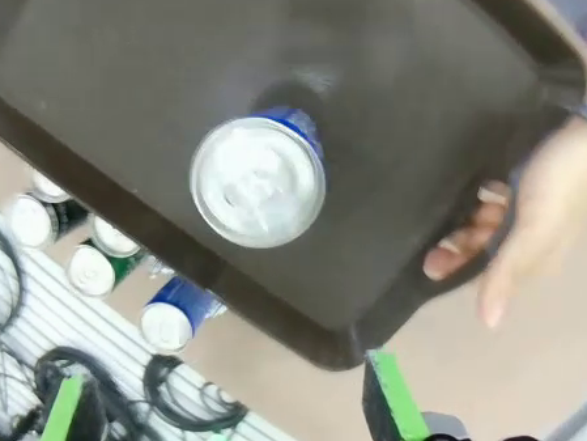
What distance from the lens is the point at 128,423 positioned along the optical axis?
74.9cm

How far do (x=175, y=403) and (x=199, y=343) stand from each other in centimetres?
27.1

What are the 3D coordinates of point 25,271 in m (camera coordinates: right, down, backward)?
(-0.463, 0.084, -0.729)

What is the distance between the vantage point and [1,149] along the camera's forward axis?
517 millimetres

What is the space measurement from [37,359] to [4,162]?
439mm

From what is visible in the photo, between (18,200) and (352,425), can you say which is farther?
(352,425)

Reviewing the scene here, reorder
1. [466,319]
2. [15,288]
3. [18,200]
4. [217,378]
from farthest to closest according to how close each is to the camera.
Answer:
[15,288]
[217,378]
[466,319]
[18,200]

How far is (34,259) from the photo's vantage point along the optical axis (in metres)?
0.72

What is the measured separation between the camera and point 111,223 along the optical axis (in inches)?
14.33

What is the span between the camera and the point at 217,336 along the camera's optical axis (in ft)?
1.83

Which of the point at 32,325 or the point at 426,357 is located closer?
the point at 426,357

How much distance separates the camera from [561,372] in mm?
531

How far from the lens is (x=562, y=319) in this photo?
512mm

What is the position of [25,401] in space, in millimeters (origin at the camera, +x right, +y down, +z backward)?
(-538, 360, -801)

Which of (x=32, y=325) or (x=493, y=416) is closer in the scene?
(x=493, y=416)

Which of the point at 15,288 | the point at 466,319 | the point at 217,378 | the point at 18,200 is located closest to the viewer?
the point at 18,200

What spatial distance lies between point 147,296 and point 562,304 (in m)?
0.51

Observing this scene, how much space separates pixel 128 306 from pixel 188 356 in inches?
3.87

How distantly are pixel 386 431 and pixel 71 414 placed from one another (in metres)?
0.08

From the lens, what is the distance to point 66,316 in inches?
29.30

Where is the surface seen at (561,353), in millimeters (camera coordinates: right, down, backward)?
(345, 165, -524)

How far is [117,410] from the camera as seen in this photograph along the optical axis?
745mm
